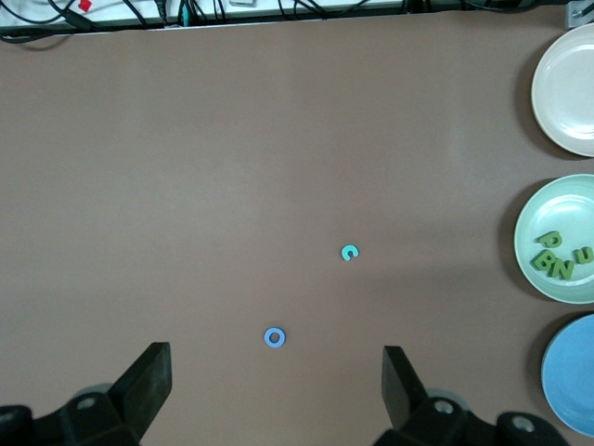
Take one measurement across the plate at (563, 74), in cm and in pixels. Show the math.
Physical size ~ 16.7 cm
Opposite edges: (562, 35), (562, 147)
Apparent size = 147 - 35 = 112 px
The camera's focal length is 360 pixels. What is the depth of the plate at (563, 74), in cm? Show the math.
Depth = focal length * physical size / apparent size = 360 * 16.7 / 112 = 53.7 cm
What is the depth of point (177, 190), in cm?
58.1
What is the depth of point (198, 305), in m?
0.587
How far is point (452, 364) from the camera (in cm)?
57.8
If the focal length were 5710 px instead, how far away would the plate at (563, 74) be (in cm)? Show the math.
Depth = focal length * physical size / apparent size = 5710 * 16.7 / 112 = 851.4 cm
